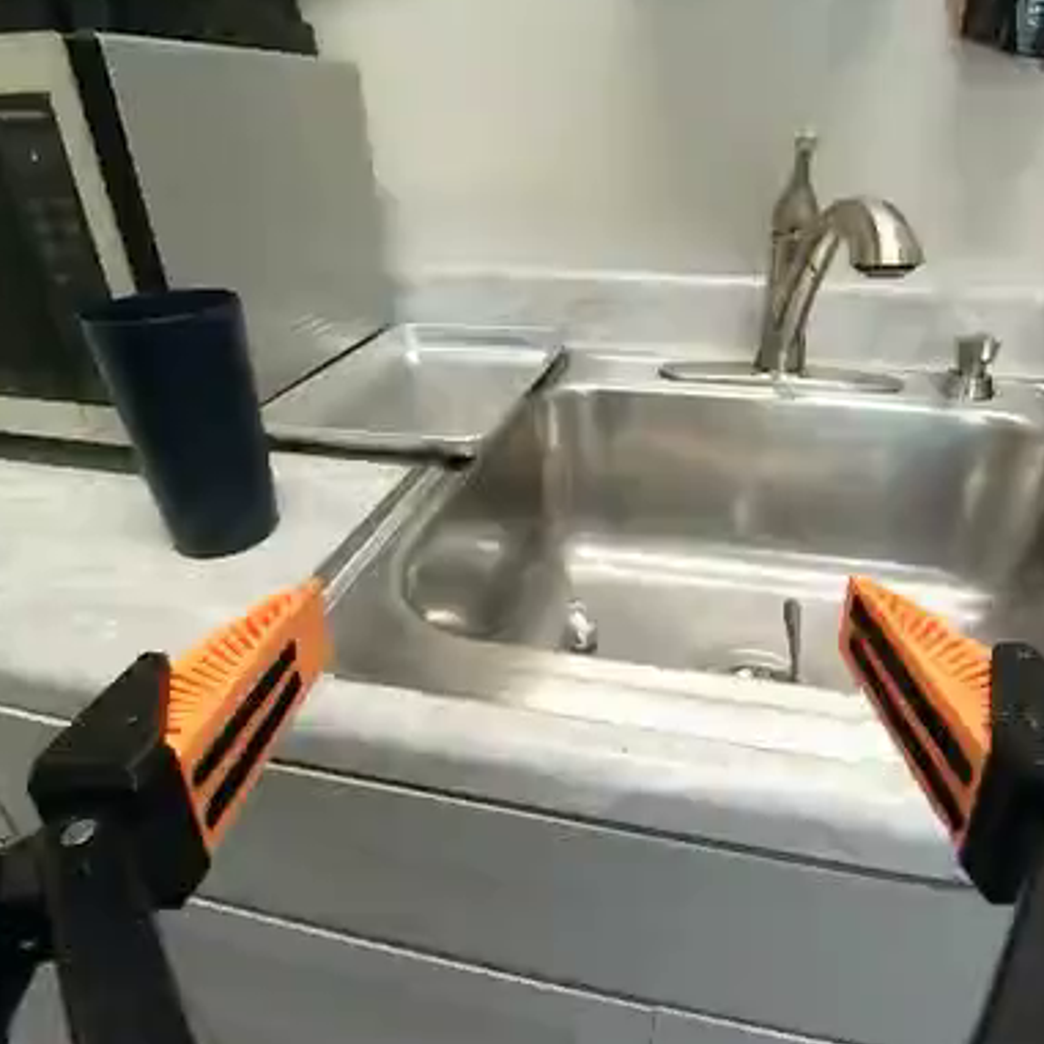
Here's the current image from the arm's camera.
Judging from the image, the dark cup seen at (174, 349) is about 0.183 m long.
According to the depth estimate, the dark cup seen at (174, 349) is 0.384 m from the camera.
